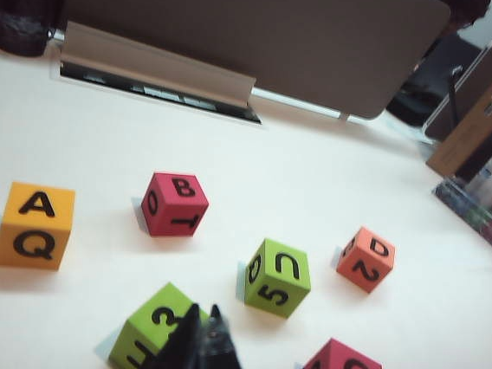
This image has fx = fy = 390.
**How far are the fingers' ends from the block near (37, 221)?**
about 0.267 m

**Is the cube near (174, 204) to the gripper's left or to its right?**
left

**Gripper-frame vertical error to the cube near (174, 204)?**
0.154 m down

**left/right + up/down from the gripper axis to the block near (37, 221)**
0.155 m left / 0.114 m down

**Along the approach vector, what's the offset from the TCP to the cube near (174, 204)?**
about 0.266 m

